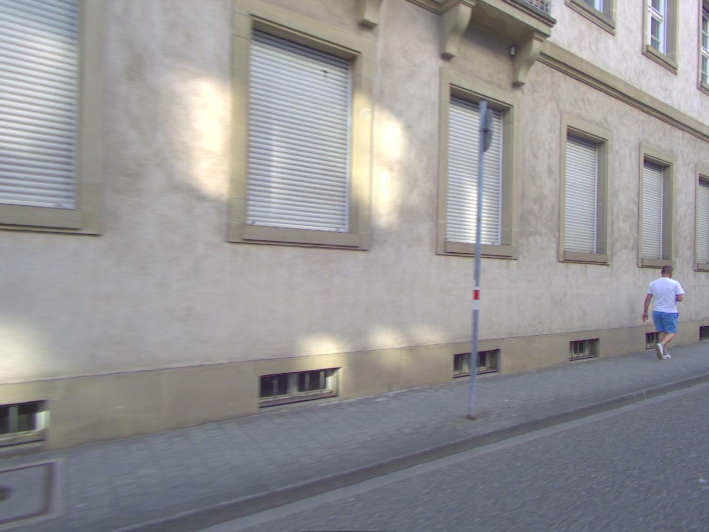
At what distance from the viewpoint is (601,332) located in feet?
27.0

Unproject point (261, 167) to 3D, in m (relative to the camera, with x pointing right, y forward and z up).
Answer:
(-1.00, 4.65, 1.01)

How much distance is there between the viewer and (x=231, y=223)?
429 centimetres

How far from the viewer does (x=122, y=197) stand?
378 centimetres

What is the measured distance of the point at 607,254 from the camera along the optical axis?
831cm

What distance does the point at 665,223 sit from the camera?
32.4 ft

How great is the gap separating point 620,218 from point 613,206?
0.34 metres

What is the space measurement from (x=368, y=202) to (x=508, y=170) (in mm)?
2750

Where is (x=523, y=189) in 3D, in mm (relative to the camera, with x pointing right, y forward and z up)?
(2658, 6904, 1145)

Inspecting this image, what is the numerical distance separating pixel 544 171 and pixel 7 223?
23.2 ft

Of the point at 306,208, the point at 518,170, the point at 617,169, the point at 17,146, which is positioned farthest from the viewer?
the point at 617,169

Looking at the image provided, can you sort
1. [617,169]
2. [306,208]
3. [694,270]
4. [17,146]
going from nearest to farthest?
[17,146] → [306,208] → [617,169] → [694,270]

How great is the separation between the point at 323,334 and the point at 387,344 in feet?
3.00

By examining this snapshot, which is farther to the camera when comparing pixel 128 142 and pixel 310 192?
pixel 310 192

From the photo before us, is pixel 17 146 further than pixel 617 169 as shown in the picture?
No

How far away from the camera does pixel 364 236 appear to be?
5.18 meters

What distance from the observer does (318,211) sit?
5.07 m

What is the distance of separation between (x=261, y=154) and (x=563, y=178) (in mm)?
5652

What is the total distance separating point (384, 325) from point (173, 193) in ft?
9.16

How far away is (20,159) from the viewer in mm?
3498

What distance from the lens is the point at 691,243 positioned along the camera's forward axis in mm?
10560

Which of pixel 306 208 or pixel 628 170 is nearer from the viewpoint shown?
pixel 306 208

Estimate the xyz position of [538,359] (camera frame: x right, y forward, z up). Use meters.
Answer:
(2.97, 7.11, -1.45)
